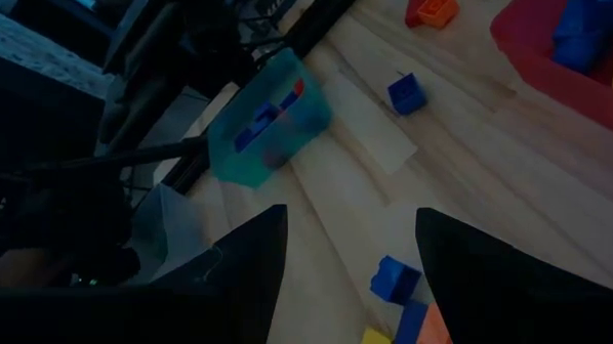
Moving rightward in the image from the orange cube located at (440, 7), is the gripper heading away from or toward the small blue block located at (579, 48)?
[A] away from
[B] toward
B

Towing the orange cube located at (440, 7) and the small blue block located at (579, 48) away from the lens together, is the small blue block located at (579, 48) the trailing one?
[A] no
[B] yes
B

To centre the small blue block located at (579, 48) in view, should the wrist camera pan left or right?
[A] left
[B] right
B

If the gripper was sweeping leftward in the camera view to line up with the orange cube located at (440, 7) and stopped now, which describes its error, stopped short or overshot?
[A] stopped short
[B] overshot
B

